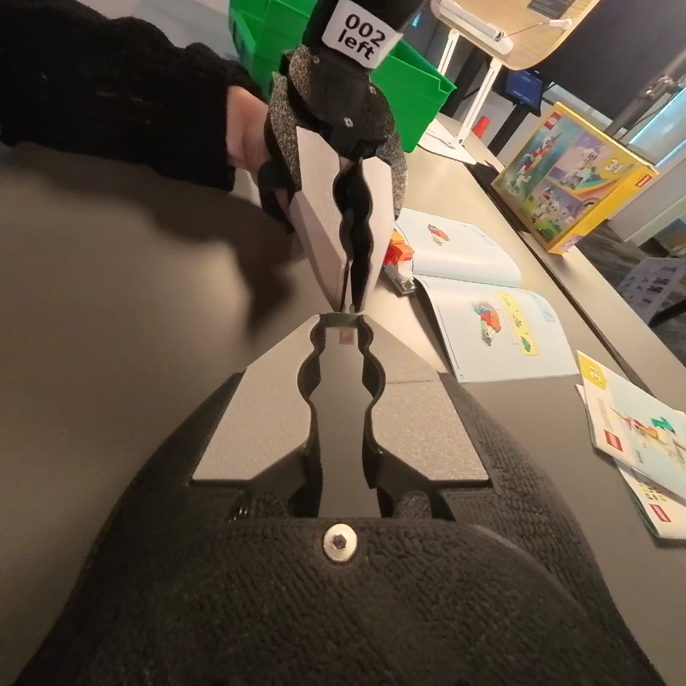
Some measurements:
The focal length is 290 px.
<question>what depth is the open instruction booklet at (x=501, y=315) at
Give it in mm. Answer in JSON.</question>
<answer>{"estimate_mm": 287}</answer>
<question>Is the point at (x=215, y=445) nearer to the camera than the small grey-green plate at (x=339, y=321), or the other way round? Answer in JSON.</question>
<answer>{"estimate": "point at (x=215, y=445)"}</answer>
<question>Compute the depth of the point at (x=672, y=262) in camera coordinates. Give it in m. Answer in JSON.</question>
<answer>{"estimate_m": 1.726}</answer>
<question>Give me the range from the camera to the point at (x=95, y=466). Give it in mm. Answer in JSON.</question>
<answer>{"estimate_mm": 124}</answer>
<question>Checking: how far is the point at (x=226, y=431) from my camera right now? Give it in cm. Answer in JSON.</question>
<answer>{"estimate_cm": 7.6}</answer>
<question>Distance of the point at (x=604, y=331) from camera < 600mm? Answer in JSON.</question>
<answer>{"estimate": true}</answer>
